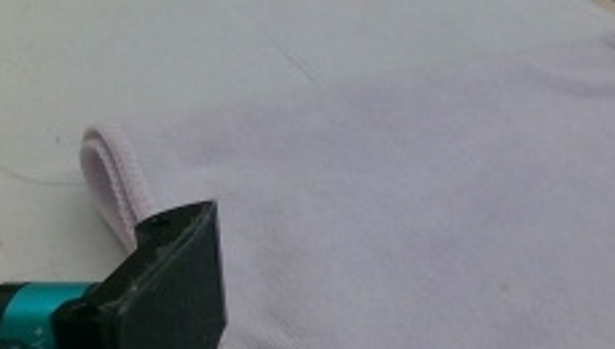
Which of the point at (213, 143) and the point at (6, 183) is at the greater distance from the camera?
the point at (213, 143)
How far is the point at (165, 151) from where the picture was taken?
22.8 cm
If you measured from the camera, would the point at (573, 49) or the point at (610, 108) be closer?
the point at (610, 108)
Depth to the point at (14, 293), please.
7.8 cm
need distance the point at (573, 49) to the point at (14, 293)
40.4 cm
Give me the depth of the point at (479, 234).
22.5 cm
What is the true 3D distance from the point at (479, 234) to the point at (165, 151)?
12.5 cm
